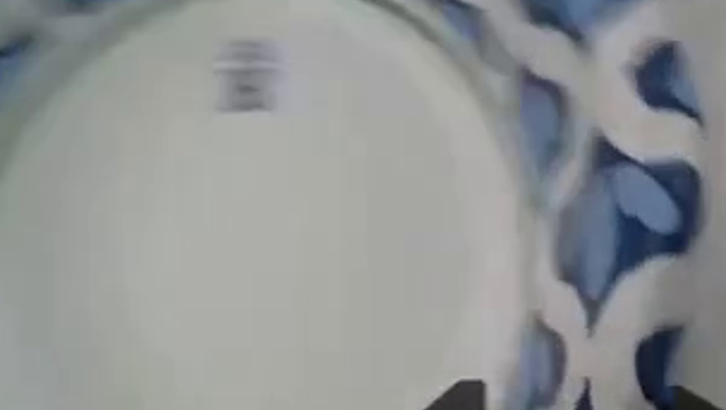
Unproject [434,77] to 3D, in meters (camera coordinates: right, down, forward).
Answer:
(0.013, -0.022, 0.140)

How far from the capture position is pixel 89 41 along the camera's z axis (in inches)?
6.62

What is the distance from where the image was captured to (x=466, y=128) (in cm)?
13.5

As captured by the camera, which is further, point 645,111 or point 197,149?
point 197,149

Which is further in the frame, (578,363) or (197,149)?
(197,149)

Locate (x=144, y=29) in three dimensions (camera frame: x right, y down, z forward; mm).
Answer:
(-42, -34, 166)

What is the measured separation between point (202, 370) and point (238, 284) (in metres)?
0.017

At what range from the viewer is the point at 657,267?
3.56 inches

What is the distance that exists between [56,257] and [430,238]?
2.96 inches

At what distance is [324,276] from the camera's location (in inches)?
5.62

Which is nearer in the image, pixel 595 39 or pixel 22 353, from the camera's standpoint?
pixel 595 39

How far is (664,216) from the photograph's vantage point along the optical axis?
0.301 feet

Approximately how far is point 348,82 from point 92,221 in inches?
2.27

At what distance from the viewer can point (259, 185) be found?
15.1cm

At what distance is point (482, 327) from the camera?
127 mm

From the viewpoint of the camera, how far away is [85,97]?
0.168 meters

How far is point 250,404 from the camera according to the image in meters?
0.142

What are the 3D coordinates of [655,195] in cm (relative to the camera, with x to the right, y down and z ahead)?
(3.7, -0.1, 9.3)

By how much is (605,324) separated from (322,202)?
0.067 m

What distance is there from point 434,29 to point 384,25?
1.1 centimetres
